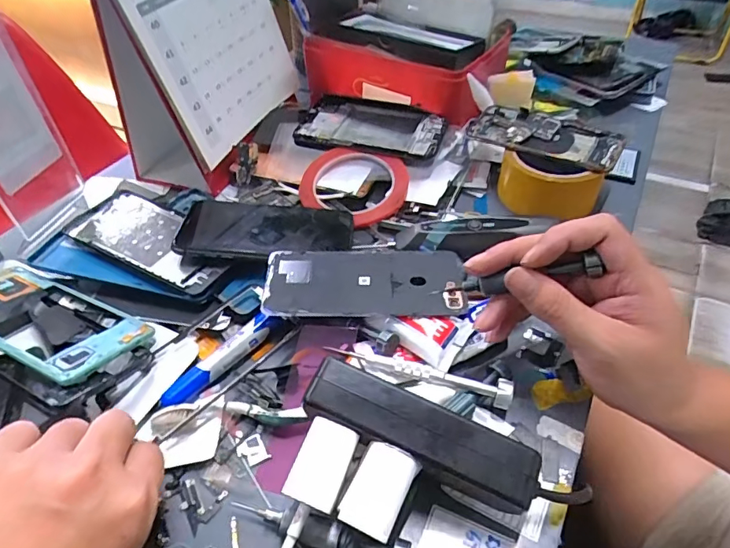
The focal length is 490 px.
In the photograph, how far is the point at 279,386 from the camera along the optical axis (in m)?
0.345

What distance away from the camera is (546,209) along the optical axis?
0.482 meters

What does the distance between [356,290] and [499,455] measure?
0.160m

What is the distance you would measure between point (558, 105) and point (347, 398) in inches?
19.34

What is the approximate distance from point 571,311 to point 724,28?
254.8cm

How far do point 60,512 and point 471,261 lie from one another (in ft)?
0.793

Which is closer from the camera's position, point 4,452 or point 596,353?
point 4,452

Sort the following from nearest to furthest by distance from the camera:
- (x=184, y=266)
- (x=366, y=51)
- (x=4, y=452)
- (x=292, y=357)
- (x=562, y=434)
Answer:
(x=4, y=452) → (x=562, y=434) → (x=292, y=357) → (x=184, y=266) → (x=366, y=51)

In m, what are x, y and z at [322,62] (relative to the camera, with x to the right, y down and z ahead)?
(-0.053, -0.264, 0.612)

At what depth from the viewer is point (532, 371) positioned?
1.161 feet

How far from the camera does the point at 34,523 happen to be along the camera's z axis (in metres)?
0.197

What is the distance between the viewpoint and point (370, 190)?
49.3cm

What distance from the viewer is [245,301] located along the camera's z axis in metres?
0.401

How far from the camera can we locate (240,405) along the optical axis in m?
0.330

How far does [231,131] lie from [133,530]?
1.329 feet

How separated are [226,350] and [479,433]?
0.615 ft

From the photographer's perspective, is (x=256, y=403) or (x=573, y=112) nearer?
(x=256, y=403)

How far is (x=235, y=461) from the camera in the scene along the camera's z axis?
1.025ft

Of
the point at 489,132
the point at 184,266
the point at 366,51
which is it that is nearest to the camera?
the point at 184,266

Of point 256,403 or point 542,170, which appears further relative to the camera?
point 542,170

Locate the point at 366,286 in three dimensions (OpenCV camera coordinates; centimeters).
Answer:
(0.2, 1.0, 37.6)

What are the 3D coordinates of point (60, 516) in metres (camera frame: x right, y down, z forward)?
(-0.125, 0.099, 0.201)

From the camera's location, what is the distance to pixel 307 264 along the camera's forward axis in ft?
1.287
